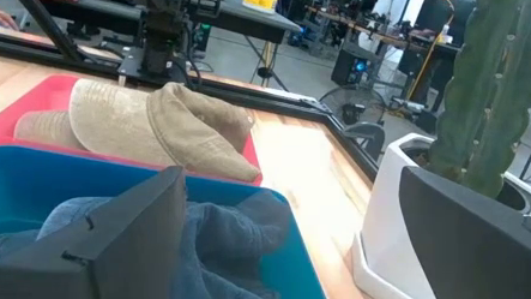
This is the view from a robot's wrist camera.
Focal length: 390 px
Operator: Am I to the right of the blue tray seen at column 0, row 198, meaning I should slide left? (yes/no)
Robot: yes
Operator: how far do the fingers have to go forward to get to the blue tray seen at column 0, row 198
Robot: The blue tray seen at column 0, row 198: 179 millimeters.
